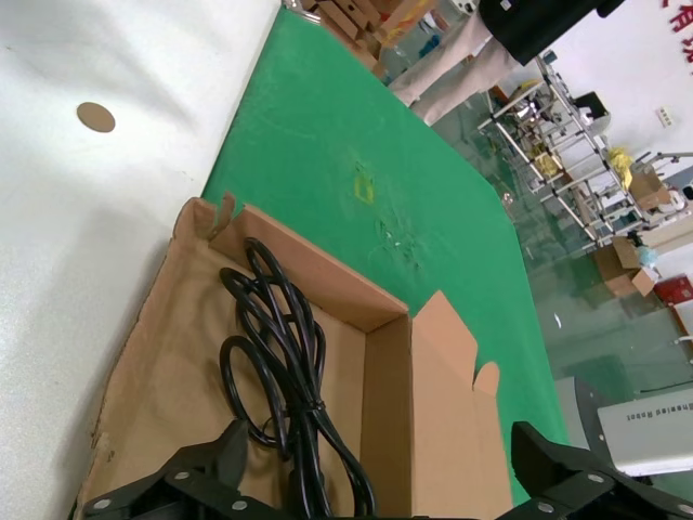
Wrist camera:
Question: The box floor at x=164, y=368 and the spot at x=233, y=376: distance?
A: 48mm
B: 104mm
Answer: A: 48mm

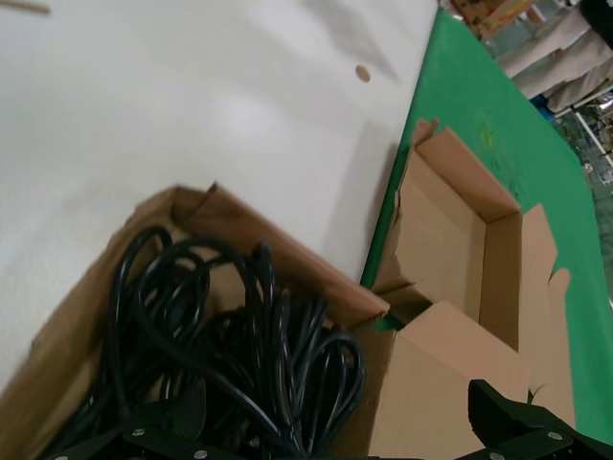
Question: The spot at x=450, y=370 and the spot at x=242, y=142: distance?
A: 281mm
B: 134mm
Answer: A: 281mm

